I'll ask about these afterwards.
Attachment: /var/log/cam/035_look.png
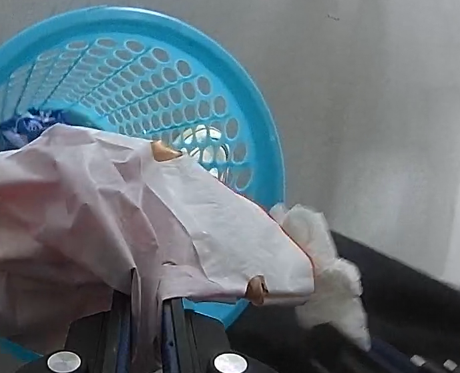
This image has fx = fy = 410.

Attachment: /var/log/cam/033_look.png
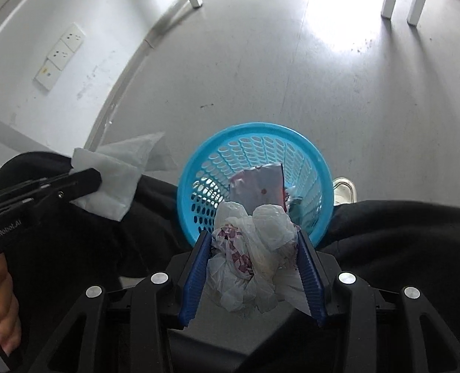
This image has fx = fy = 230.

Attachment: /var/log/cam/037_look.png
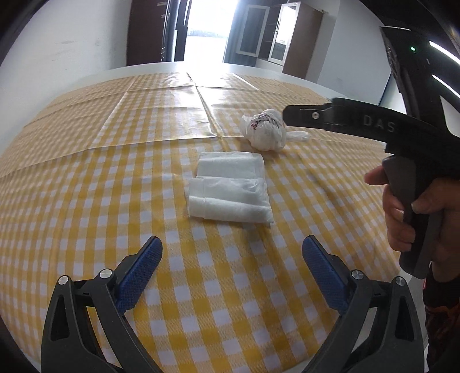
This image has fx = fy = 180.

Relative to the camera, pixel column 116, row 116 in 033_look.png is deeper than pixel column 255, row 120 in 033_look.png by 184 mm.
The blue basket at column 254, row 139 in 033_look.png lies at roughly 440 mm from the camera.
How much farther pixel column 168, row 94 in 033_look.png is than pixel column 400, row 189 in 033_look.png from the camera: 315 mm.
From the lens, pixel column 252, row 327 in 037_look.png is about 93 mm away.
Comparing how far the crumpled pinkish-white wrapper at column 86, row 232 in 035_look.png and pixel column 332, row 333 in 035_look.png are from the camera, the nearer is the crumpled pinkish-white wrapper at column 86, row 232 in 035_look.png.
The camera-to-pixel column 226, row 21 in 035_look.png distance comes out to 621 mm.
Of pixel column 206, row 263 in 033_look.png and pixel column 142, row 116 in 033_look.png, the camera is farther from pixel column 142, row 116 in 033_look.png.
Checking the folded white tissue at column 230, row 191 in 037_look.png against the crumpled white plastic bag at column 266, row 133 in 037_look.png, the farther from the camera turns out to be the crumpled white plastic bag.
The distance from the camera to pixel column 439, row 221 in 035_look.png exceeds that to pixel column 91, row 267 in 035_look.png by 1053 mm.
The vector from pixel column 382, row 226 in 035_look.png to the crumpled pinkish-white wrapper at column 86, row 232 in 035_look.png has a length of 918 mm.
